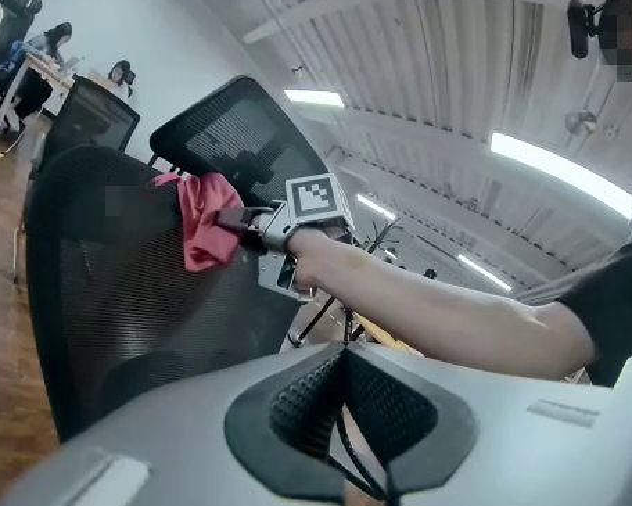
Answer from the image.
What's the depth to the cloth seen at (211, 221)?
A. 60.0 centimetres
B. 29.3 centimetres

B

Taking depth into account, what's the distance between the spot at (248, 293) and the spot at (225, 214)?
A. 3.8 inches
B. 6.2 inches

B

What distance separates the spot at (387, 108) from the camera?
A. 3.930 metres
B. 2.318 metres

B

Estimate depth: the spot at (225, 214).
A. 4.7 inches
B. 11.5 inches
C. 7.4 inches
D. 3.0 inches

B

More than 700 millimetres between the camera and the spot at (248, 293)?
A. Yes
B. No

B

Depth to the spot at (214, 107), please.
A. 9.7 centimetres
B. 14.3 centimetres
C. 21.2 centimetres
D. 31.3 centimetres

C

